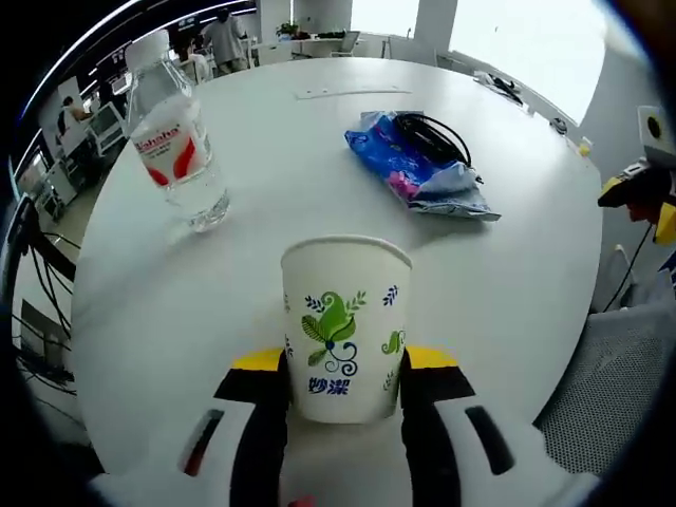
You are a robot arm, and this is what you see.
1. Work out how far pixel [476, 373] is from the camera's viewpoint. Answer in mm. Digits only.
124
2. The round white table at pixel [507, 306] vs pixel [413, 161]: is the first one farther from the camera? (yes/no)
no
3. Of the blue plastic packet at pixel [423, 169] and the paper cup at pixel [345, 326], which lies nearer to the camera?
paper cup
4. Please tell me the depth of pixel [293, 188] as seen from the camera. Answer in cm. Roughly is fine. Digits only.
21
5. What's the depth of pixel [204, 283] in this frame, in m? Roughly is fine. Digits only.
0.15
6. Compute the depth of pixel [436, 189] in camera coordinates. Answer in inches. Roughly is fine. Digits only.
7
